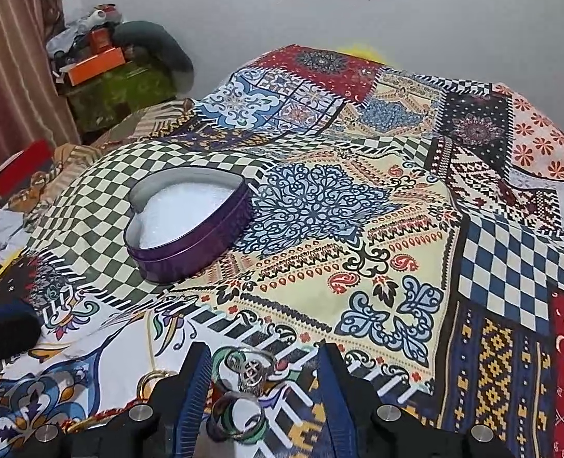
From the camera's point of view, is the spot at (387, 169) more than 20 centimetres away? yes
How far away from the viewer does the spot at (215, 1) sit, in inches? About 49.2 inches.
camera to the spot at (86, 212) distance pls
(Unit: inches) Somewhere near 10.6 inches.
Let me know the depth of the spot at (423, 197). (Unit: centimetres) Estimated at 22.1 centimetres.
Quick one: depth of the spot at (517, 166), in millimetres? The depth is 422 millimetres.
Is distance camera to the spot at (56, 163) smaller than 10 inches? no
